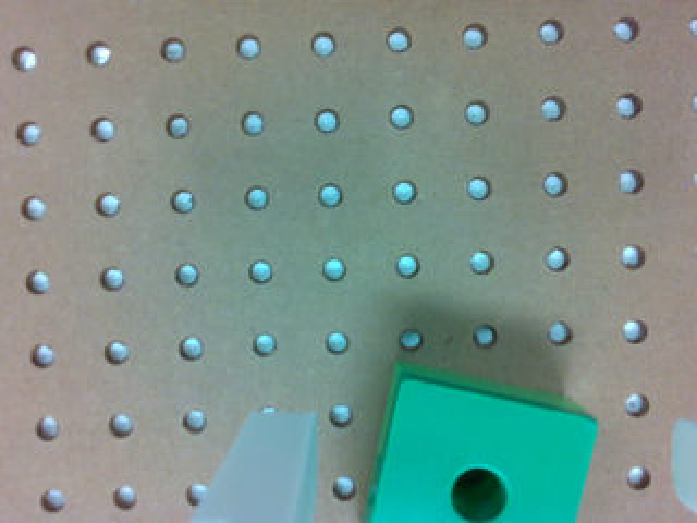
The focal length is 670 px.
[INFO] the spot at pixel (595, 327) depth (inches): 9.0
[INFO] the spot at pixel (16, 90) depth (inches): 9.0
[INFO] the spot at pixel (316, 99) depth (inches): 8.9
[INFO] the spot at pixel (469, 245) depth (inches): 9.0
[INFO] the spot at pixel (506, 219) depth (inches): 8.9
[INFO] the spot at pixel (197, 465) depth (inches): 9.1
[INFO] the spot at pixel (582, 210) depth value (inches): 8.9
